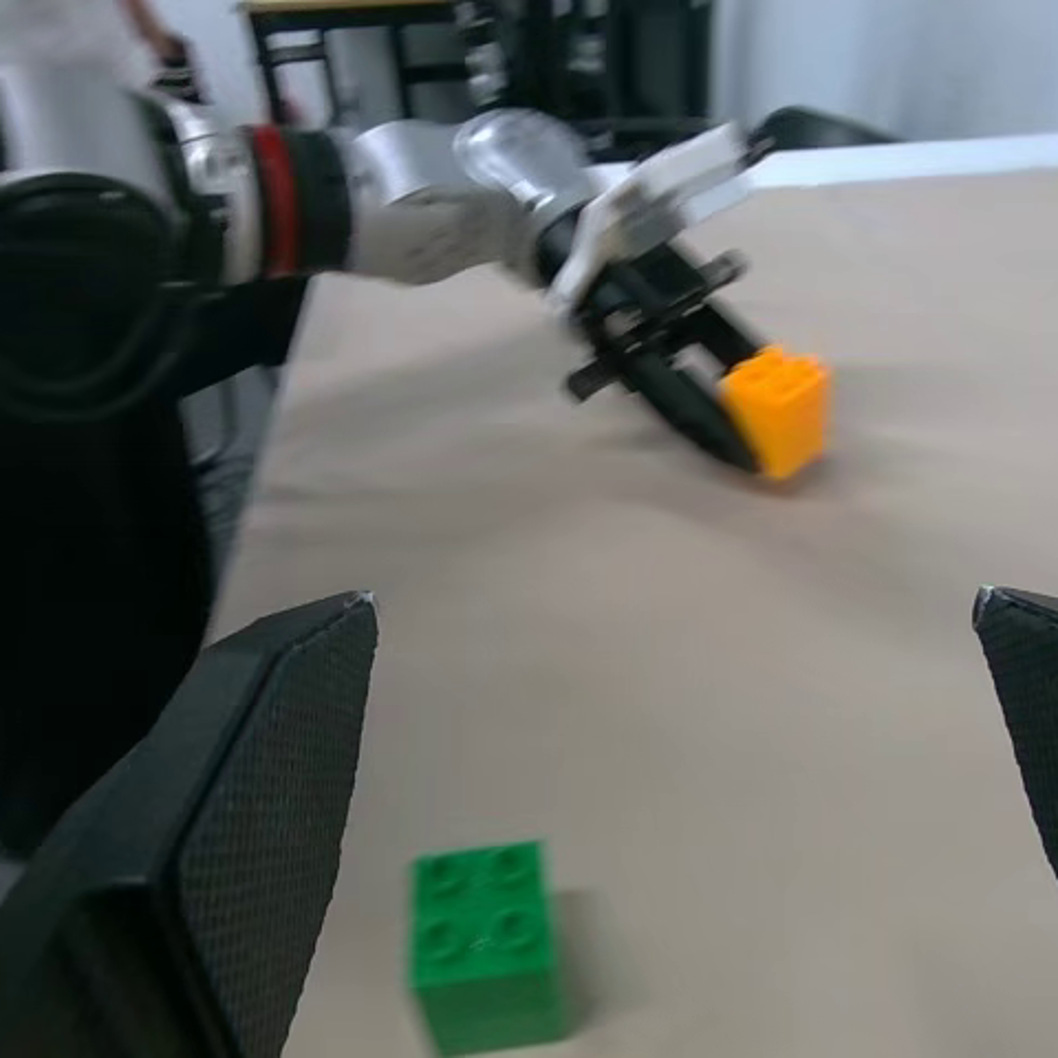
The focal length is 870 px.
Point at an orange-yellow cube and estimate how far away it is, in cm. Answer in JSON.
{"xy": [774, 391], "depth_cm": 34.4}
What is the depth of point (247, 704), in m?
0.070
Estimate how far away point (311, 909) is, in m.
0.077
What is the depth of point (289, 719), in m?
0.074
